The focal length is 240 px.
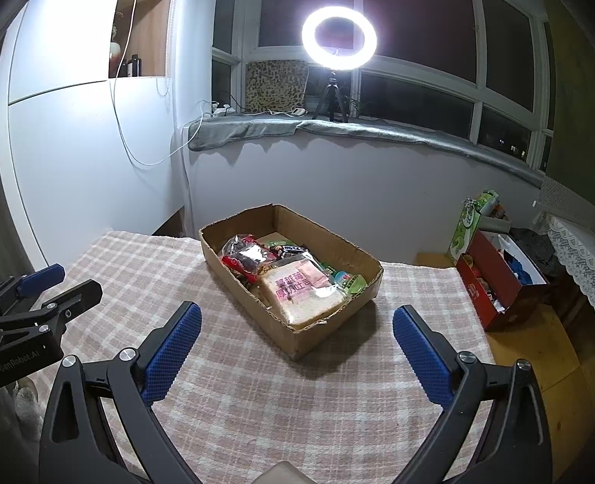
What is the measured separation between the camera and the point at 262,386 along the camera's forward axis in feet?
0.74

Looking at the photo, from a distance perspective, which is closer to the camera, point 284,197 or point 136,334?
point 136,334

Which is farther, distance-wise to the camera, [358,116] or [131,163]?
[358,116]

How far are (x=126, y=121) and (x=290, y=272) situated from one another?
626 millimetres

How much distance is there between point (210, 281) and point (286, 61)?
1330 millimetres

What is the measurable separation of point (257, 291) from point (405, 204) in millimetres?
654

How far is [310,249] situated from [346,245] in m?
0.08

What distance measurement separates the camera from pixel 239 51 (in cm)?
107.4

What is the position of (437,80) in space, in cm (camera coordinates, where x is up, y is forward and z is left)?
(101.5, 104.7, -89.0)

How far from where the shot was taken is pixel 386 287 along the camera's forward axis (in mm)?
364

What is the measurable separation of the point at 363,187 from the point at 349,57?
18.59 inches

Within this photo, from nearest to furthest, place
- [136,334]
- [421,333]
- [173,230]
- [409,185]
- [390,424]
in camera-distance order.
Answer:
[421,333]
[390,424]
[136,334]
[409,185]
[173,230]

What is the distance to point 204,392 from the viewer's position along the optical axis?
0.21 m

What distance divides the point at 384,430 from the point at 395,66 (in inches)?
63.53

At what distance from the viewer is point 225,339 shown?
27.5 cm

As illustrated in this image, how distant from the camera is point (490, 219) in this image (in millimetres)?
652

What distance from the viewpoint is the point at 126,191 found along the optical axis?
1.801ft

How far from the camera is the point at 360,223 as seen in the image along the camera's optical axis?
33.02 inches

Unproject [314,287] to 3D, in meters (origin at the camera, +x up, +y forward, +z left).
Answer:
(-0.059, 0.301, -0.022)

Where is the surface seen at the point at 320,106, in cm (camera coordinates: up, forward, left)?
(48.9, 76.0, -8.3)

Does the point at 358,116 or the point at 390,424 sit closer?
the point at 390,424

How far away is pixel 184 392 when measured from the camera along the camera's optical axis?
203 mm

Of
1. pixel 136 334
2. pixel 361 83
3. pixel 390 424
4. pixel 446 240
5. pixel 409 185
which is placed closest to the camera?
pixel 390 424
